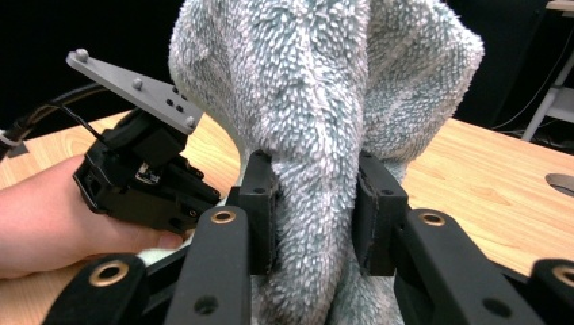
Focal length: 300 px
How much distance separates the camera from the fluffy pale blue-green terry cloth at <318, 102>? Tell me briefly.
About 3.2 in from the camera.

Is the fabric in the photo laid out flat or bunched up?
Bunched up

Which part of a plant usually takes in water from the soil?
The roots usually take in water from the soil.

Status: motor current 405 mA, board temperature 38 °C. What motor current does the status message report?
The motor current is 405 mA.

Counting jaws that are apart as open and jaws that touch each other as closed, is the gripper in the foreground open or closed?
Open

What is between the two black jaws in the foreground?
A fluffy grey-green cloth is between the two black jaws.

